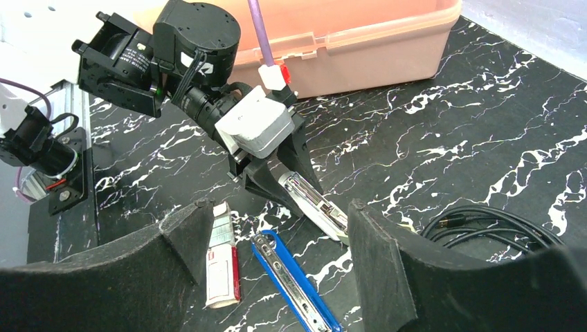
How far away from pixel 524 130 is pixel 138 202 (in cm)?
56.4

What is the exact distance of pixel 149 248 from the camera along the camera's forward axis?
8.5cm

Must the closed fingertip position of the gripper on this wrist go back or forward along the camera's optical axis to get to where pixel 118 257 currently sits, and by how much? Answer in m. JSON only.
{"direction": "back", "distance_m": 0.074}

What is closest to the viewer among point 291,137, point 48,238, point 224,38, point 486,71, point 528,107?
point 224,38

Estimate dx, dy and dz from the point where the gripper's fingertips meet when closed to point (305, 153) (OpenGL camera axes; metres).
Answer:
(0.021, 0.034, -0.186)

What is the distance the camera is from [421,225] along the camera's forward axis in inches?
13.77

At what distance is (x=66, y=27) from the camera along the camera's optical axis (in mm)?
263

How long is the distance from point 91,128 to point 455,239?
688mm

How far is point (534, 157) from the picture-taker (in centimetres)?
35.7

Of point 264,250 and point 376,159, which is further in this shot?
point 376,159

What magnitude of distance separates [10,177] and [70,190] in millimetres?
200

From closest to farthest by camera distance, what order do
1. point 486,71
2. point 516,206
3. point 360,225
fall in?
1. point 360,225
2. point 516,206
3. point 486,71

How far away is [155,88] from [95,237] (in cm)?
31.0

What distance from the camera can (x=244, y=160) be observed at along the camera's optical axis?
28.7 cm

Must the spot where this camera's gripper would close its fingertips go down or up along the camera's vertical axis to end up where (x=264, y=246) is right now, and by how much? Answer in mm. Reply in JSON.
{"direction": "down", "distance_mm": 74}

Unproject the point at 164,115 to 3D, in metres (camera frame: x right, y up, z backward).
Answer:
(-0.252, 0.105, -0.581)

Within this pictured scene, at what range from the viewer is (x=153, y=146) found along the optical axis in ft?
1.773

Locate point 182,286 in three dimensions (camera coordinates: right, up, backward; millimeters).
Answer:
(-41, -43, -109)

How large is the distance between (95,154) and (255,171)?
0.456m

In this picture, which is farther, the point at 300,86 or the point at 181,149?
the point at 181,149

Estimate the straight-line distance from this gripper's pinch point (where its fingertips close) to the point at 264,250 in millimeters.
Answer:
219

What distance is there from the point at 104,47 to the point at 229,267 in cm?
26.9

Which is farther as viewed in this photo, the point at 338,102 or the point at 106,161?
the point at 106,161

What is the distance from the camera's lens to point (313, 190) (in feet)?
1.196

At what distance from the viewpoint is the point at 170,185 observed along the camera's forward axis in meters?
0.482

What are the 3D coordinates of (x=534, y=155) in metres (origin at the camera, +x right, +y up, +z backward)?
(0.291, 0.017, -0.358)

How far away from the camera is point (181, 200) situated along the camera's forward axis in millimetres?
460
